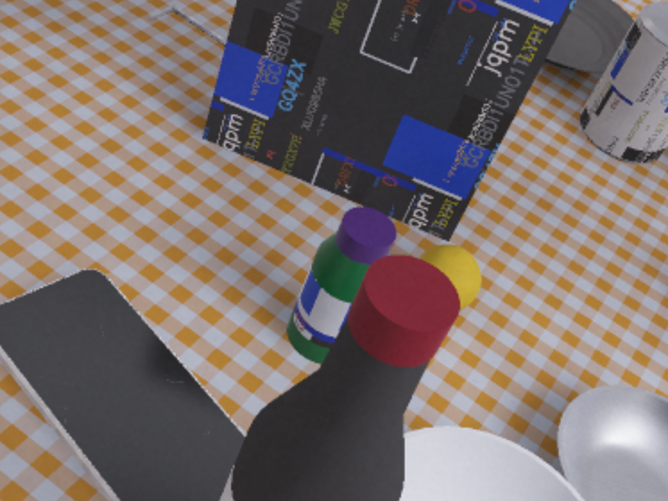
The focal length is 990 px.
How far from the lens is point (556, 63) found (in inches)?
34.15

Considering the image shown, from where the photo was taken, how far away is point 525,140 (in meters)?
0.79

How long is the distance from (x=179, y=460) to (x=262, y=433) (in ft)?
0.52

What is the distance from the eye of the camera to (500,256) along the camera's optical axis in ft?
2.22

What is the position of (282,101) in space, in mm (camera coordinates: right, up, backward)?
(-33, 96, -636)

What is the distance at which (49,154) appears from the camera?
62.1cm

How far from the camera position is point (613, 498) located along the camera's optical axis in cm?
55.5

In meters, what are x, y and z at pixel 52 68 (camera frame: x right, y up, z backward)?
(-0.194, 0.126, -0.680)

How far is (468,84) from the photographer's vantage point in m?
0.59

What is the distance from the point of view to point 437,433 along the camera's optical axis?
19.57 inches

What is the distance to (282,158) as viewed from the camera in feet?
2.18
